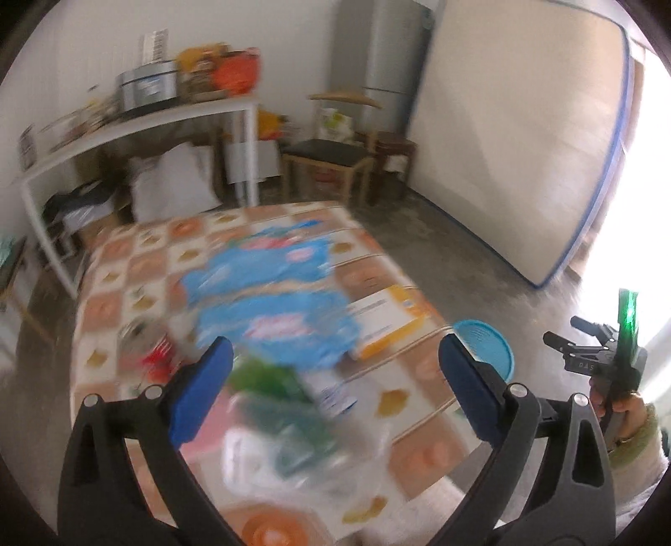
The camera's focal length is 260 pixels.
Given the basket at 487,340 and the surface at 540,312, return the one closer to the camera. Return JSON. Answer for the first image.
{"value": "basket at 487,340"}

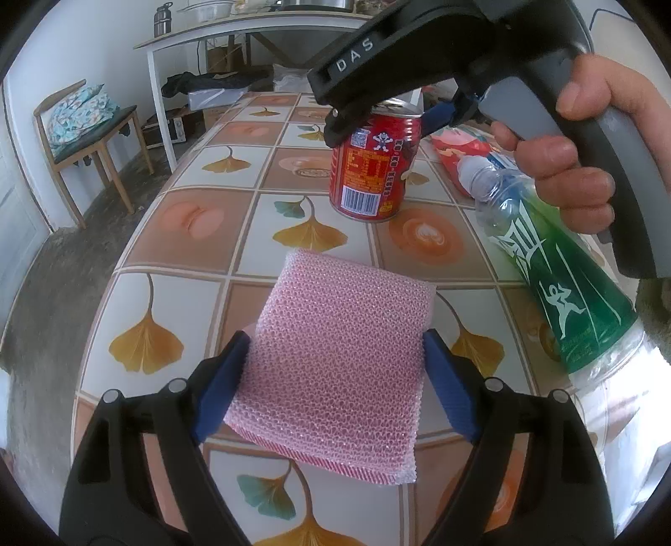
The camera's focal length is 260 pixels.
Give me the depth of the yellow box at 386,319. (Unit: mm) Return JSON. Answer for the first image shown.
{"value_mm": 352}

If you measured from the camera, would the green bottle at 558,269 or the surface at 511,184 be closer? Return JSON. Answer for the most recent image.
{"value": "green bottle at 558,269"}

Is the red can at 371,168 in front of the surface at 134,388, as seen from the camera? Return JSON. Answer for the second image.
{"value": false}

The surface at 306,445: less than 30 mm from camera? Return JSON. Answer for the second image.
{"value": false}

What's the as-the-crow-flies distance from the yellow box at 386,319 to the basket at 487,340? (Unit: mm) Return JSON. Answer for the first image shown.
{"value_mm": 599}

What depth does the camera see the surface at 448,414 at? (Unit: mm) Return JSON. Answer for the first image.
{"value_mm": 274}

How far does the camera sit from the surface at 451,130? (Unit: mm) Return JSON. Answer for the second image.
{"value_mm": 361}

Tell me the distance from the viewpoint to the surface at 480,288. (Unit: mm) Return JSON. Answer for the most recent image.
{"value_mm": 173}

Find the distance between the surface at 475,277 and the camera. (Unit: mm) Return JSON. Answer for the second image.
{"value_mm": 179}

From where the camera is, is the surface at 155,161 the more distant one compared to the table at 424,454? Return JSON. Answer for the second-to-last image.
{"value": true}

